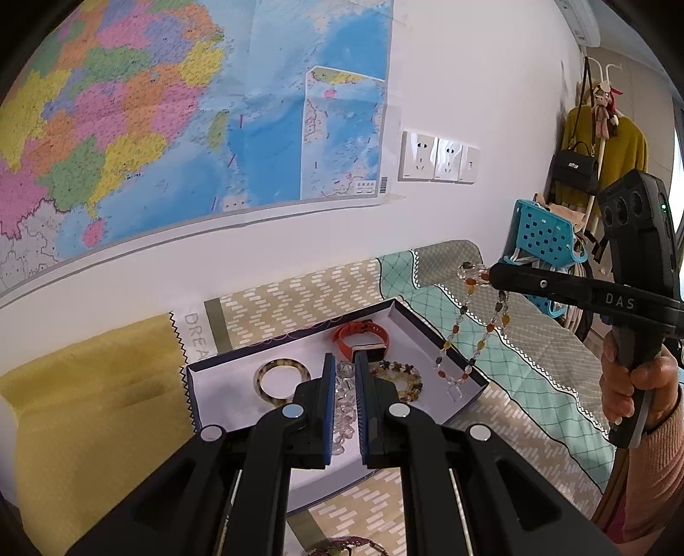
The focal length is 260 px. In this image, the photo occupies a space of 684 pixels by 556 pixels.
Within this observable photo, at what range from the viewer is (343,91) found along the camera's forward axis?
274 mm

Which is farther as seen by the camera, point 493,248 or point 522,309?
point 493,248

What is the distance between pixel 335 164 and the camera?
334 mm

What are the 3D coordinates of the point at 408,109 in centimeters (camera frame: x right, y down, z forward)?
(10.7, -30.3, 33.9)

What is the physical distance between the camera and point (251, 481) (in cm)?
4.9

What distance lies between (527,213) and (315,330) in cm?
81.1

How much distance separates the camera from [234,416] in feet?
0.782

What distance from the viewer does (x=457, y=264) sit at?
0.584 meters

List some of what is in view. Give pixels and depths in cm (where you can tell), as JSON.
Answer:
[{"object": "open box", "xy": [427, 333], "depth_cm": 33.9}, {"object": "orange watch", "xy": [361, 342]}, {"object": "blue basket", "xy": [543, 239], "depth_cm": 66.3}, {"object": "amber-and-clear bead necklace", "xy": [478, 342]}, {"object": "coat rack", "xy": [600, 158]}, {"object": "flower-bead bracelet", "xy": [397, 378]}]

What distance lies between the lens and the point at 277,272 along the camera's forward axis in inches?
14.78

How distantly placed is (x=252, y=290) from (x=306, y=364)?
0.130 m

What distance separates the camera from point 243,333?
1.170ft

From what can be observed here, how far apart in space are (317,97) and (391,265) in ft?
1.019

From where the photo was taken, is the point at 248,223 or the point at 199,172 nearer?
the point at 199,172

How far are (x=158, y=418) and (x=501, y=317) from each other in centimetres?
34.8

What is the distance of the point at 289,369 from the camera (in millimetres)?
297

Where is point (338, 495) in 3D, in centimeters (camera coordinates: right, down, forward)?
(-0.4, 18.0, 18.6)

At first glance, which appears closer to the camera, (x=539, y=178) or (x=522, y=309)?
(x=522, y=309)
